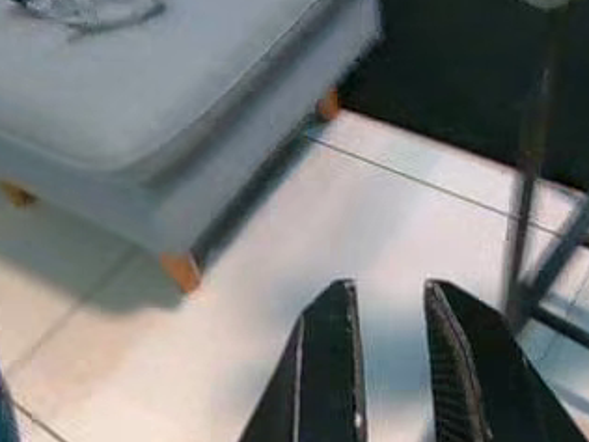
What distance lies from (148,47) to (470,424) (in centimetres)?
71.0

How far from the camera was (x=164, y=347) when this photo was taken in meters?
0.935

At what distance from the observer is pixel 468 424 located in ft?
0.262

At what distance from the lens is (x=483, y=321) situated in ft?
0.309

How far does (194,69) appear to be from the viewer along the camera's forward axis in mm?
729

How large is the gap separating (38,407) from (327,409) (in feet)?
2.964

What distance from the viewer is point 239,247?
3.356 ft

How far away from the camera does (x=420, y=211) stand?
1.020m

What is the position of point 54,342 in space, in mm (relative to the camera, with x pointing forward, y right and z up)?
(963, -298, -150)

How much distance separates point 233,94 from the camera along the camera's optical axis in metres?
0.759

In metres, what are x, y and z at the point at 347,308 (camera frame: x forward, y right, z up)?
(0.098, 0.007, -0.011)

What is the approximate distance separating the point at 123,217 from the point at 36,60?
0.178m

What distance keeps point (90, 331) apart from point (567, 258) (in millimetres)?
580

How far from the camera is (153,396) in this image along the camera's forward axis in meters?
0.894

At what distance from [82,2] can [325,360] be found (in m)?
0.782

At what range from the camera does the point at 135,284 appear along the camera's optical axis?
1006 millimetres

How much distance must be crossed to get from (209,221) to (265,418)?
2.543ft

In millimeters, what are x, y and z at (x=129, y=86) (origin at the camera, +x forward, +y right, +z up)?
(715, -154, 126)
